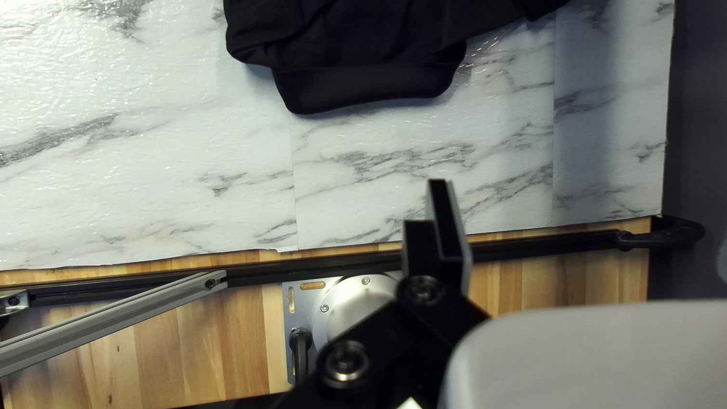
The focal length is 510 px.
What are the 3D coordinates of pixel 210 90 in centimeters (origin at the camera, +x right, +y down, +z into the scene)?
(-15.4, -11.6, 51.7)

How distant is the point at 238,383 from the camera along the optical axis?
58.5cm

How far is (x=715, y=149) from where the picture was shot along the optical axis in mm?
591

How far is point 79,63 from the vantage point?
1.616 feet

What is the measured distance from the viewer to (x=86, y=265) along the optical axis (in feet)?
1.732

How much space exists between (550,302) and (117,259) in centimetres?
50.1

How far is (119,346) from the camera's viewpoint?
1.819 feet

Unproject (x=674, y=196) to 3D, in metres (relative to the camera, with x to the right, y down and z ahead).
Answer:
(0.402, -0.010, 0.644)

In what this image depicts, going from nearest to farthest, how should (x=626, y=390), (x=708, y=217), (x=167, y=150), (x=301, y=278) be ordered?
(x=626, y=390)
(x=167, y=150)
(x=301, y=278)
(x=708, y=217)

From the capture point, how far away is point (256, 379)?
58.8 centimetres

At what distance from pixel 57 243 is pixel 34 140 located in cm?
10.2

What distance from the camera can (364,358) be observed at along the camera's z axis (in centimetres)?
9.5

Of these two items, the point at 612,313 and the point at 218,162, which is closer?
the point at 612,313

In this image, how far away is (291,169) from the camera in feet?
1.792

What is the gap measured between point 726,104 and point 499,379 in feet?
2.155

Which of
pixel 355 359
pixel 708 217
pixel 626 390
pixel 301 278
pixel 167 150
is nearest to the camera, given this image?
pixel 626 390

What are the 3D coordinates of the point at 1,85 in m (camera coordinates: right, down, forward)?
(-0.336, -0.111, 0.484)

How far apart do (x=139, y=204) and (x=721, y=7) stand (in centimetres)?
67.4

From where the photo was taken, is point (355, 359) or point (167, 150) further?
point (167, 150)

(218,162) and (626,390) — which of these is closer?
(626,390)

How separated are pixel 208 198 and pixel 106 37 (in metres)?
0.181

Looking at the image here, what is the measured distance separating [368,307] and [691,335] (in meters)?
0.439

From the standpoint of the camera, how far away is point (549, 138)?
59.1 centimetres
